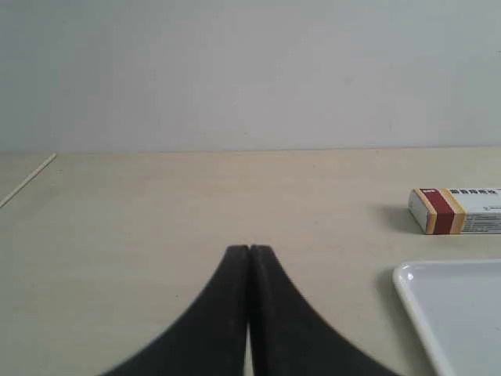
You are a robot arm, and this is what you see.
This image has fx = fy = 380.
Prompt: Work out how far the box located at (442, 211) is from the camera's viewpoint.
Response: Estimated at 45.6 centimeters.

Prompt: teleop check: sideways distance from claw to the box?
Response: Close to 22.5 centimeters right.

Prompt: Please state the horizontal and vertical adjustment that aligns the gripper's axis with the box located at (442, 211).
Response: It's 22.5 centimeters right and 13.2 centimeters down.

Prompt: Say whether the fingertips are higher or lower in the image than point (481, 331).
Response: In the image, the fingertips appear higher than point (481, 331).

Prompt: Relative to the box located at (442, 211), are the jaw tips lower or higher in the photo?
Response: The jaw tips are lower in the photo.

